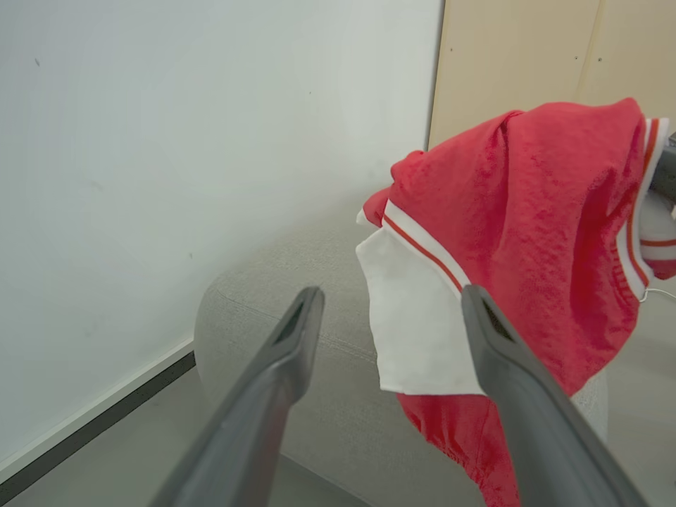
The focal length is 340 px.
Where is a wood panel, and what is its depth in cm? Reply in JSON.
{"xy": [517, 48], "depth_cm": 122.4}
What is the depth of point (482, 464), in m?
0.255
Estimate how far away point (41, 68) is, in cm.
41.0
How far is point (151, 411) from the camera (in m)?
0.659
